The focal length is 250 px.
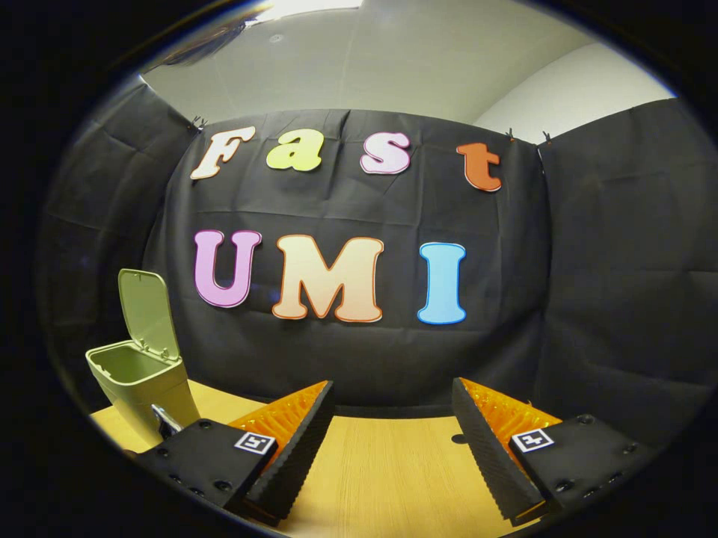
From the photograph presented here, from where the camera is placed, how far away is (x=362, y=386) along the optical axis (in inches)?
26.88

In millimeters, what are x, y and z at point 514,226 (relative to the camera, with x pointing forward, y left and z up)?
(742, -542, 189)

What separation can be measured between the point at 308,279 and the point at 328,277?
6.2cm

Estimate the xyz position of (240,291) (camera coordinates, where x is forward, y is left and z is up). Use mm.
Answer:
(743, 390, -74)

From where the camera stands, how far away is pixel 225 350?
0.713m

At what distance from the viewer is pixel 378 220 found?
0.772m

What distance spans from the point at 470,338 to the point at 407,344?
0.210 metres

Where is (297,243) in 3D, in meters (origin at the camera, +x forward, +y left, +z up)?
(0.755, 0.192, 0.092)

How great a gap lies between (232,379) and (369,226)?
2.479 ft

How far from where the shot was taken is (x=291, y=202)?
794mm

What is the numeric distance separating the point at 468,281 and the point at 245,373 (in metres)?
0.824

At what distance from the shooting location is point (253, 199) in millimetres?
798

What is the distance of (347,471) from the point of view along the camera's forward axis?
34.4 centimetres

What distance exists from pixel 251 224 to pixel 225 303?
12.28 inches

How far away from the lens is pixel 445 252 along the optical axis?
747mm

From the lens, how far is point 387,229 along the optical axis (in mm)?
767

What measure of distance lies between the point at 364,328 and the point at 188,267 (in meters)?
0.676

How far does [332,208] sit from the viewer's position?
78.2cm
